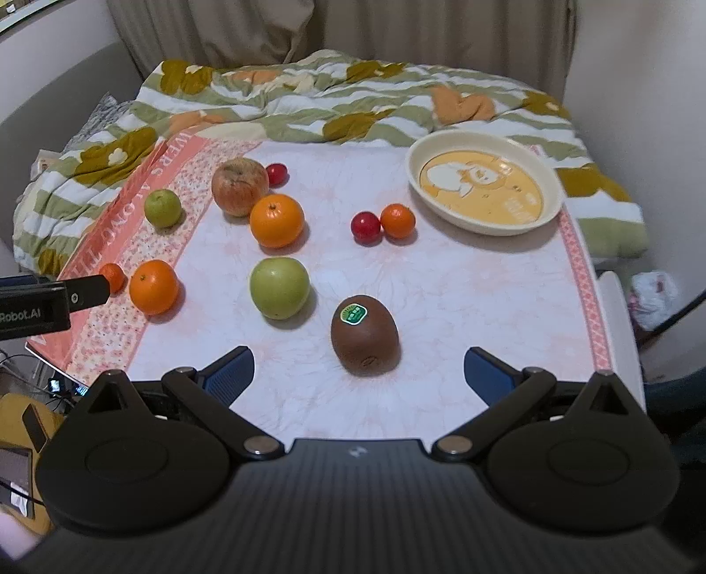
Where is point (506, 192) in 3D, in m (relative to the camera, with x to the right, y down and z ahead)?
(0.192, -0.101, 0.380)

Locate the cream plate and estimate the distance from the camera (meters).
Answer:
(547,177), 0.364 meters

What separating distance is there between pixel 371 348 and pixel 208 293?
0.187m

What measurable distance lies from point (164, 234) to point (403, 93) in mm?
871

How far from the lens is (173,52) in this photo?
1.197 m

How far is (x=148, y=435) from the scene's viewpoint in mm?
51

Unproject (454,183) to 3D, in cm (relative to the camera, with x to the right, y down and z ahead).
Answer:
(12.4, -11.1, 39.2)

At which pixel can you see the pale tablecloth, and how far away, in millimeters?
(463, 287), 308 millimeters

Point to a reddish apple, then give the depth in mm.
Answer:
[239, 186], 345 mm

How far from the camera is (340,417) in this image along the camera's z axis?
242 mm

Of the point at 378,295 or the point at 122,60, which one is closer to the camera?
the point at 378,295

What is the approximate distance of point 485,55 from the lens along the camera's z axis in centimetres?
117.4

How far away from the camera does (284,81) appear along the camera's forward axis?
103.6cm

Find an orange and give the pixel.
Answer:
(277, 221)

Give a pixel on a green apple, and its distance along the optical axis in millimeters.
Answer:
[279, 288], 269 millimeters

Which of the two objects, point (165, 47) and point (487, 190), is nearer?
point (487, 190)

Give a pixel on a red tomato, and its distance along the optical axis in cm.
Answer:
(365,228), 33.4 cm

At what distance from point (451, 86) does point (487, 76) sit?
27.5cm

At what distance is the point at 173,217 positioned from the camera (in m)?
0.377

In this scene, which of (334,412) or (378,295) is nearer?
(334,412)

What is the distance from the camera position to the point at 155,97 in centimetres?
95.7

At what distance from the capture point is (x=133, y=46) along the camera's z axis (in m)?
1.104

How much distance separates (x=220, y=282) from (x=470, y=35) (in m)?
1.451
